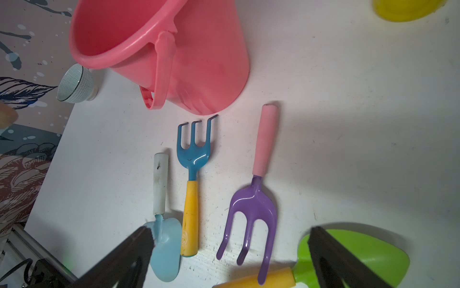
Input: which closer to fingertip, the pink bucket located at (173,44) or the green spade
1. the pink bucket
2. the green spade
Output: 1
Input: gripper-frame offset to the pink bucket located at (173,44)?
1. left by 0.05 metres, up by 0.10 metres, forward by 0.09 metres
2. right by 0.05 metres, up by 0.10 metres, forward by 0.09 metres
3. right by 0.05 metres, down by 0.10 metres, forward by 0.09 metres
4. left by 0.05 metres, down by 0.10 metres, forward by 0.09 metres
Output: 1
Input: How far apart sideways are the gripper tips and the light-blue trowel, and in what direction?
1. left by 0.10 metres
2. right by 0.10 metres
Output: 1
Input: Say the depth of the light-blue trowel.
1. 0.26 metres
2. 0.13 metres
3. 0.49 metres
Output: 1
